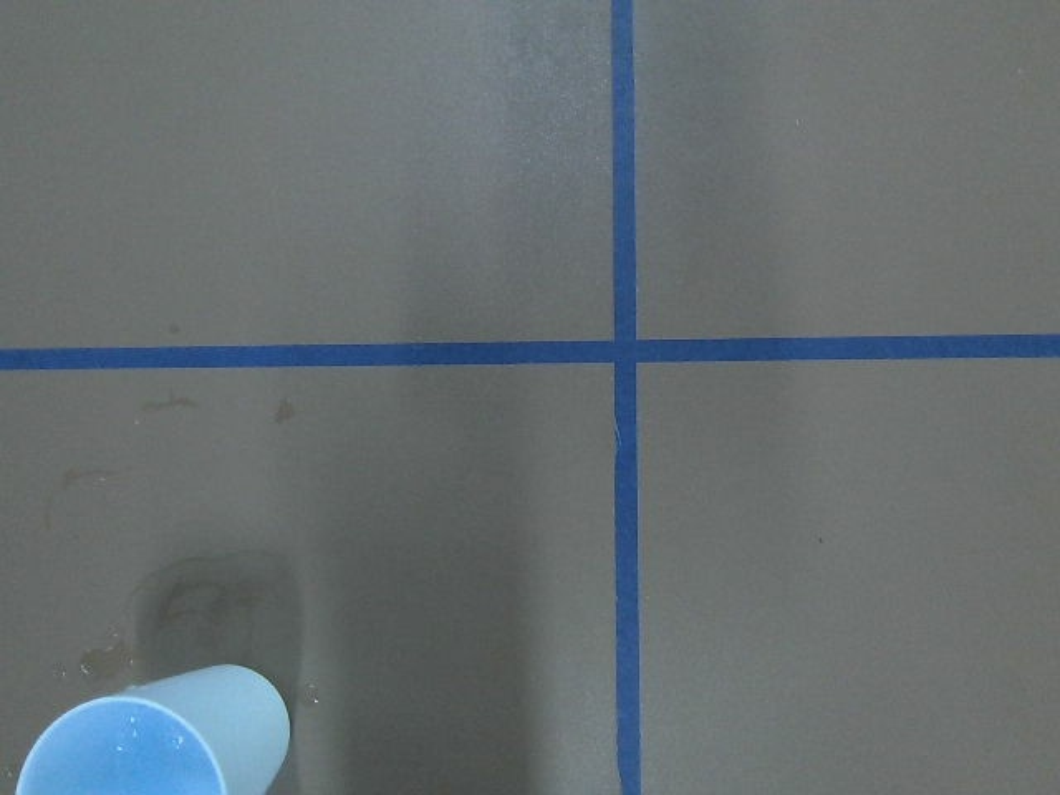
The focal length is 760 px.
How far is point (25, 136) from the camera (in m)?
0.367
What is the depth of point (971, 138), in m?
0.337
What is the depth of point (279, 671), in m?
0.341
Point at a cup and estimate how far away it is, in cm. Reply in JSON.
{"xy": [207, 729], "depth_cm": 26.6}
